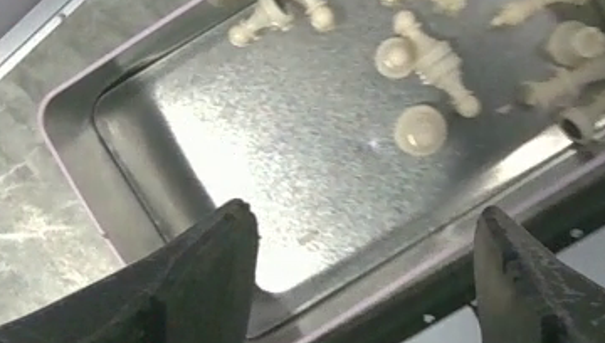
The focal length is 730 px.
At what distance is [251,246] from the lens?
0.150 meters

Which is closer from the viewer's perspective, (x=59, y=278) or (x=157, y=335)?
(x=157, y=335)

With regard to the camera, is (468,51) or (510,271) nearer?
(510,271)

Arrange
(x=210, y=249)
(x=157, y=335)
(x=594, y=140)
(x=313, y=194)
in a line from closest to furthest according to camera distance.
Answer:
1. (x=157, y=335)
2. (x=210, y=249)
3. (x=594, y=140)
4. (x=313, y=194)

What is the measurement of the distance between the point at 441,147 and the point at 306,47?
0.215 feet

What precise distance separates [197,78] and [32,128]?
69 millimetres

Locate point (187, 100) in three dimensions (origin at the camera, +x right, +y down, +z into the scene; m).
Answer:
(-0.044, -0.028, 0.290)

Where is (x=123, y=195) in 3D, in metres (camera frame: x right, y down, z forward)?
(-0.070, 0.009, 0.299)

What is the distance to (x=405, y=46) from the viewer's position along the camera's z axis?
277mm

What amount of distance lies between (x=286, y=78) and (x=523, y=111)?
9.4cm

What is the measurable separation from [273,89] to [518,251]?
0.617 feet

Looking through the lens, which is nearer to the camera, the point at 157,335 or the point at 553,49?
the point at 157,335

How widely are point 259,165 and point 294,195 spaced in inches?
0.72

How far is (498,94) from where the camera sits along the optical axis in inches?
10.96

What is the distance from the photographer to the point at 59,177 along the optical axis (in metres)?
0.302

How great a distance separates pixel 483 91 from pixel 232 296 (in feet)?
0.581

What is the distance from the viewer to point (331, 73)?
0.284m

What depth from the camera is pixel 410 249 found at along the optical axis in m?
0.287

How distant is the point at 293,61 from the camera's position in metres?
0.285

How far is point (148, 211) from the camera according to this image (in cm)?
29.6

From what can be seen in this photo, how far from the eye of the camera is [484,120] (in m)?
0.280

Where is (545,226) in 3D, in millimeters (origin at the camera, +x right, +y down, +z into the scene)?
(93, 21, 269)

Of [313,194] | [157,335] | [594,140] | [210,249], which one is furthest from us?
[313,194]
